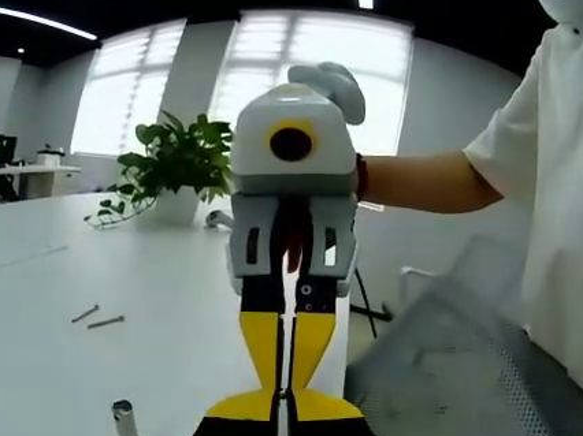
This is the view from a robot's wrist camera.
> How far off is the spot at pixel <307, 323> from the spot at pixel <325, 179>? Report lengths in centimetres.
About 8.6 centimeters
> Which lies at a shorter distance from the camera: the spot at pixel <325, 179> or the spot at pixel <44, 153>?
The spot at pixel <325, 179>
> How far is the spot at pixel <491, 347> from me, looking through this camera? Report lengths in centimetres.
About 18.5 centimeters
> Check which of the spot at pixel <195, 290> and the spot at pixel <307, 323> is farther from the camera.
The spot at pixel <195, 290>
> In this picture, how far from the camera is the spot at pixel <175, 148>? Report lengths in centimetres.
About 81.0 centimeters
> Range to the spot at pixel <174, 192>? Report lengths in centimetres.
About 79.0 centimeters
